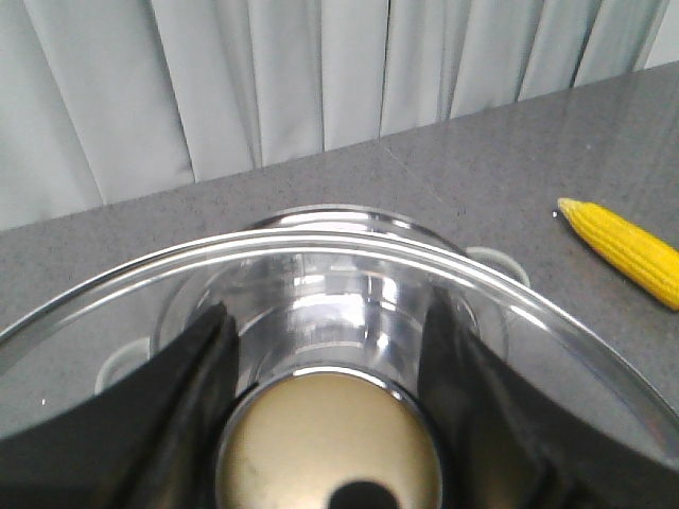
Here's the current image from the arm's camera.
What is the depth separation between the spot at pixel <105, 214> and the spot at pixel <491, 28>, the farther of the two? 4.2 inches
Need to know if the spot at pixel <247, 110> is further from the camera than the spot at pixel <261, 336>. yes
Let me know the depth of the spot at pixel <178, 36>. 22.3 inches
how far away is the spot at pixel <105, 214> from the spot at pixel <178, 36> 9.3 inches
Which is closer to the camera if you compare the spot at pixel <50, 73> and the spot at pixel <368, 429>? the spot at pixel <368, 429>
